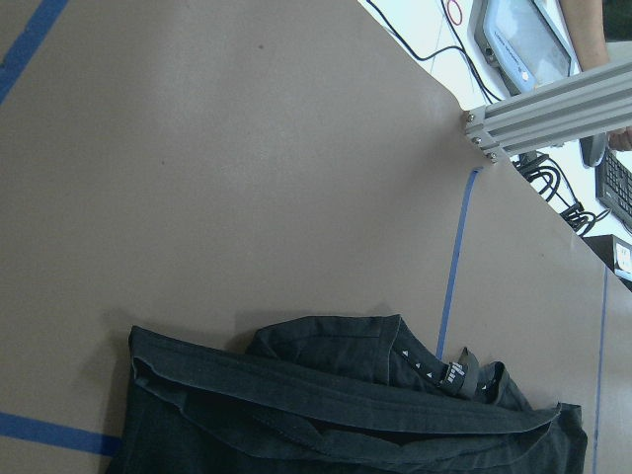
### What distance is the spot at pixel (488,300) from the camera at?
Options: 92.1 centimeters | 51.3 centimeters
51.3 centimeters

### Estimate the camera's range to the spot at pixel (377,166).
Options: 60.2 centimeters | 28.8 centimeters | 41.6 centimeters
41.6 centimeters

### I want the depth gap: how far behind the spot at pixel (358,359) is the spot at pixel (478,200)?
Options: 15.1 centimeters | 3.4 centimeters | 7.2 centimeters
15.1 centimeters

### Who is nearer to the camera, the spot at pixel (485,278) or the spot at pixel (283,170)?
Options: the spot at pixel (485,278) | the spot at pixel (283,170)
the spot at pixel (283,170)

### Give the 3D distance separating the spot at pixel (283,170) and the spot at pixel (488,300).
Options: 29.8 centimeters | 21.0 centimeters
29.8 centimeters

### Camera-to-spot at pixel (184,40) range?
Options: 18.6 centimeters | 30.5 centimeters | 50.1 centimeters
30.5 centimeters

### how far is the spot at pixel (377,166) from the spot at pixel (358,359) in real life
Options: 17.1 centimeters | 8.0 centimeters
17.1 centimeters

